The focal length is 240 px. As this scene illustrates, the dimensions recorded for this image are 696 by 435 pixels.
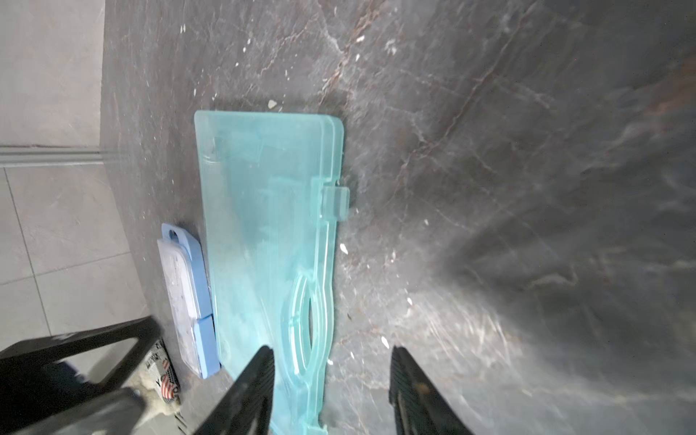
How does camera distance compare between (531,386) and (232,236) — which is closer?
(531,386)

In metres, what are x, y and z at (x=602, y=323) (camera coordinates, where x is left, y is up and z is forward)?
(-0.091, -0.033, 0.083)

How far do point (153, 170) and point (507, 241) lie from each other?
0.449 metres

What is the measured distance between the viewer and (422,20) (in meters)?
0.100

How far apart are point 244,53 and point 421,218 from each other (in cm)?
16.8

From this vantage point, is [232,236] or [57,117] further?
[57,117]

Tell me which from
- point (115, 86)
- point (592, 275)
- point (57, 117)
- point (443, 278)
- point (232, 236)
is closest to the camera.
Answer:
point (592, 275)

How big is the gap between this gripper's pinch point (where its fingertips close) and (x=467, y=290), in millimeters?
63

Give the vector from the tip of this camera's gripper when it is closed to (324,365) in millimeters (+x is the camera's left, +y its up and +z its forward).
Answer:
(8, -54, 90)

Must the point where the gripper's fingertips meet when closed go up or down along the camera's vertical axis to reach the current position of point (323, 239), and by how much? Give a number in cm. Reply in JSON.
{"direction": "up", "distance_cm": 3.8}

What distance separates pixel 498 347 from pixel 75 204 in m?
0.957

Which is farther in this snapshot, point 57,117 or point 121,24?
point 57,117

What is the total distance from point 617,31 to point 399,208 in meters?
0.085

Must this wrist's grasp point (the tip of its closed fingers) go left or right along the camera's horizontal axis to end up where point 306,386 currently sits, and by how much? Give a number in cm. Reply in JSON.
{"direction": "left", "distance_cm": 2.4}

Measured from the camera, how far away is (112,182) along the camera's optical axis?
62.8 centimetres

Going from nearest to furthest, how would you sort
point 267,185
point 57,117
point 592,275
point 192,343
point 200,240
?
point 592,275
point 267,185
point 200,240
point 192,343
point 57,117

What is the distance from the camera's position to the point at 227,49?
192 mm

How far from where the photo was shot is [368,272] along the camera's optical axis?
14.3 cm

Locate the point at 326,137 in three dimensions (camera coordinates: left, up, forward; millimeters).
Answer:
(5, 42, 135)

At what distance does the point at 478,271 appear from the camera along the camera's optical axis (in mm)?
105

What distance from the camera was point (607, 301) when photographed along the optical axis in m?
0.081

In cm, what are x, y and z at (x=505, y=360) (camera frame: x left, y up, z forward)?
(-7.3, -5.7, 10.4)

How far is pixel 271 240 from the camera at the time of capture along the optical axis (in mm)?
195

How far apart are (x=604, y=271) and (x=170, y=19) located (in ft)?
1.186

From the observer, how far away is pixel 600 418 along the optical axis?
0.088 meters

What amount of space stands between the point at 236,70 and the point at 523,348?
0.237m

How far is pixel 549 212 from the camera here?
8.6 centimetres
